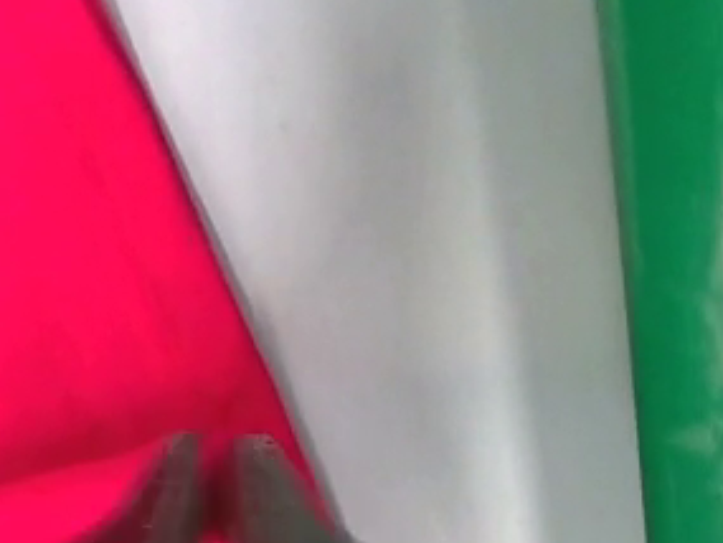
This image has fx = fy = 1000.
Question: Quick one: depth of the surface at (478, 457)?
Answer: 16.5cm

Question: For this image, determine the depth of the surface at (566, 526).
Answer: 16.4cm

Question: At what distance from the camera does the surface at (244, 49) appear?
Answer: 16.0cm

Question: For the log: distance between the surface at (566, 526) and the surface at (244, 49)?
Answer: 9.3cm

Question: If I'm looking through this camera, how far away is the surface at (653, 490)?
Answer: 15.3cm

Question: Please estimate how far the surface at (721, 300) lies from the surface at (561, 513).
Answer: 4.3cm

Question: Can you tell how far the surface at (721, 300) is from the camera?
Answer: 14.7cm

